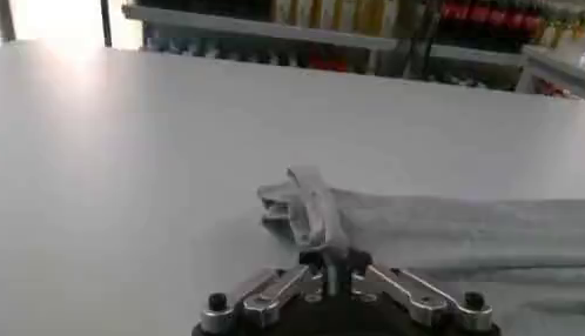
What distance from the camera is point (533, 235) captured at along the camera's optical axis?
0.267m

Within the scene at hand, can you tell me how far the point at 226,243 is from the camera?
0.231 m

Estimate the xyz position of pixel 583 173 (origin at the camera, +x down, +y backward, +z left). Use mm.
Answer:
(6, -388, -304)

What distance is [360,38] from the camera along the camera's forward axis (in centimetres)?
127.6

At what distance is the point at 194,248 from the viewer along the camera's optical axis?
0.225 m

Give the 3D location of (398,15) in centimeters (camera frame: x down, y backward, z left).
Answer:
(-52.2, -130.7, -36.5)

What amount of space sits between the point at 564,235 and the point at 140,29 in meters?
1.710

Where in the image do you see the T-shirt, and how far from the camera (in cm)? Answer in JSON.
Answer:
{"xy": [497, 237], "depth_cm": 25.9}

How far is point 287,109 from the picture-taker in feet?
1.411

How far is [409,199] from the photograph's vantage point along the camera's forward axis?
284 millimetres

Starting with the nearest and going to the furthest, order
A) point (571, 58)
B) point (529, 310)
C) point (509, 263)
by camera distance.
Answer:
point (529, 310)
point (509, 263)
point (571, 58)

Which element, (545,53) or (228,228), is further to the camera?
(545,53)

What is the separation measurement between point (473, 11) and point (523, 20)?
19.3 centimetres

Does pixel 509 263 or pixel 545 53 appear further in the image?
pixel 545 53

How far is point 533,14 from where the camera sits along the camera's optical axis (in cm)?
132.4

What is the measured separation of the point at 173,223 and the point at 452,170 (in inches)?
9.86

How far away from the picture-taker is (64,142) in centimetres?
30.8

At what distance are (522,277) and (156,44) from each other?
145.9cm
